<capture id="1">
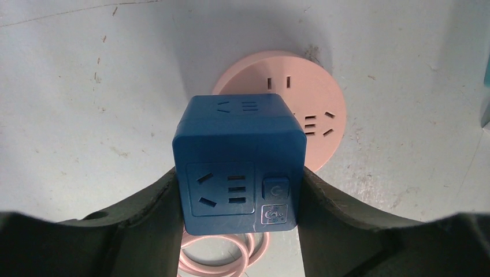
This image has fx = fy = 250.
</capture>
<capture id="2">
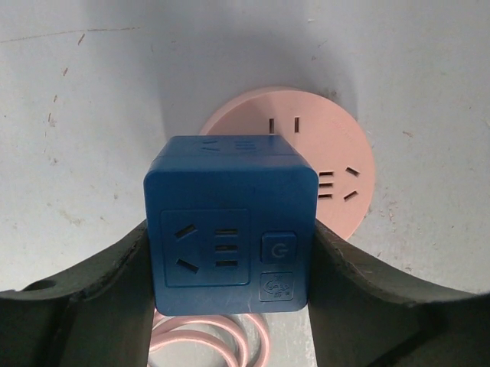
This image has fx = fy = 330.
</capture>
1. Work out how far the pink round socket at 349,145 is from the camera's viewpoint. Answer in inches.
6.7
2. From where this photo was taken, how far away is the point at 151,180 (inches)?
4.1
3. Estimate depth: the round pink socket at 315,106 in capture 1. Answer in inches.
6.9
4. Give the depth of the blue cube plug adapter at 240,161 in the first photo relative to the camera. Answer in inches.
4.3
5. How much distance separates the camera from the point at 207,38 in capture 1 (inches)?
6.8
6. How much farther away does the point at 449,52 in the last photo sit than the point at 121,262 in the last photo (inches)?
3.8
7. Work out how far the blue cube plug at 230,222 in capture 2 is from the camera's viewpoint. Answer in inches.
4.4
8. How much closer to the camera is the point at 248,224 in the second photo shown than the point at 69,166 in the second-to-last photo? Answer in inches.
3.4
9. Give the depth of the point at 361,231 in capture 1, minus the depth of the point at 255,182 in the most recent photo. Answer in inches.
-1.9
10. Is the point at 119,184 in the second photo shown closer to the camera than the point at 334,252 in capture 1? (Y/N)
N
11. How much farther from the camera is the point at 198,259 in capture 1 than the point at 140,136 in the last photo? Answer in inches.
3.0
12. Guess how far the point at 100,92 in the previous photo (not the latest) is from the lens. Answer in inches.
7.0
